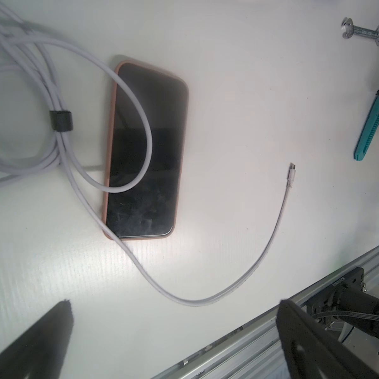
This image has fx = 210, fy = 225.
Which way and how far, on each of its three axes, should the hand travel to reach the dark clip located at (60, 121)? left 8.5 cm, up 5.8 cm and forward 10.1 cm
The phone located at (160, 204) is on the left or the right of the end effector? left
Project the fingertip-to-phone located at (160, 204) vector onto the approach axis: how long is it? 11.9 cm
